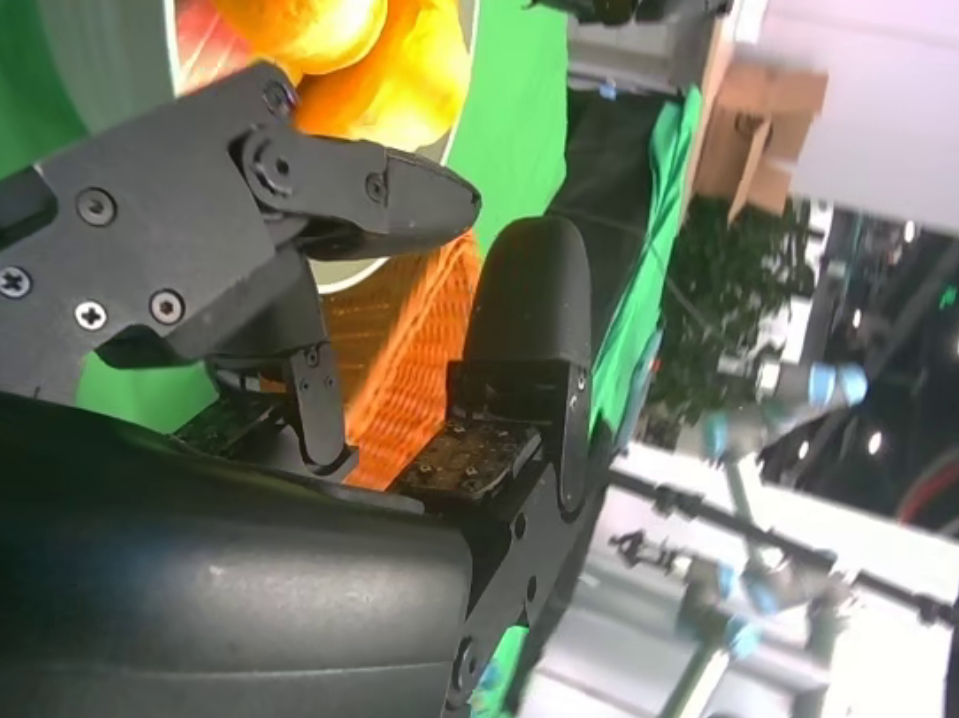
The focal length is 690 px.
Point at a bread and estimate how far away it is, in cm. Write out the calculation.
Pixel: (331, 25)
Edge pixels: (222, 18), (384, 18)
Apparent span = 384 - 222 = 162 px
Physical span ≈ 5.4 cm
Distance = focal length * physical span / apparent span = 690 * 5.4 / 162 = 23.0 cm
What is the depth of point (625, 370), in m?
1.478
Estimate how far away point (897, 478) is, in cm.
499.5
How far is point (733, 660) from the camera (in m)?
1.360
